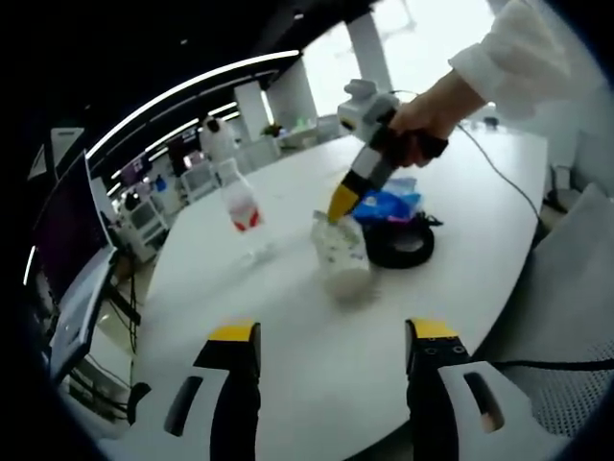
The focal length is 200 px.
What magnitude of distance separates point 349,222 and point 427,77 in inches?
111.91

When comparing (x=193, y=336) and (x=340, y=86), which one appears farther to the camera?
(x=340, y=86)

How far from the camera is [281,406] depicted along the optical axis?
0.142 metres

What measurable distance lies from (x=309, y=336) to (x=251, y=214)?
0.649 feet

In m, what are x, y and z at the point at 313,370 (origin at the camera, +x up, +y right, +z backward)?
(-0.134, -0.013, -0.173)

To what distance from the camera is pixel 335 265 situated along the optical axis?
9.10 inches

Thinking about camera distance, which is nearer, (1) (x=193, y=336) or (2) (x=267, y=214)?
(1) (x=193, y=336)

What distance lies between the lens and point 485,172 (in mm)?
416

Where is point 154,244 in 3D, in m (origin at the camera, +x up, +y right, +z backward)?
(-0.131, -2.885, -2.534)

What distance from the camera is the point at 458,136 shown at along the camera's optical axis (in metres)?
0.781

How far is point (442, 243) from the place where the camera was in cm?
26.8

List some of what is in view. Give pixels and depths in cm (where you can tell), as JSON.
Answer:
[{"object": "clear water bottle", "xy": [238, 204]}, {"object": "grey chair", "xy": [577, 279]}, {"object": "white table", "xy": [289, 317], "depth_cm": 23.6}, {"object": "monitor", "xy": [71, 226]}, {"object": "white speckled pouch", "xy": [341, 256], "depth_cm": 23.0}, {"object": "blue tissue pack", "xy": [389, 202], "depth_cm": 32.2}]

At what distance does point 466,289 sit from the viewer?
0.195m

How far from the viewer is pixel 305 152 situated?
1106 millimetres

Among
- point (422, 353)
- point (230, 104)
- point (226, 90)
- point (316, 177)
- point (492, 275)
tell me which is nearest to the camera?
point (422, 353)

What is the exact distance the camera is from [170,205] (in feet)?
13.134

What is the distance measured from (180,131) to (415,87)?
222.03 inches

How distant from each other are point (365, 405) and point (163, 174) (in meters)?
6.099
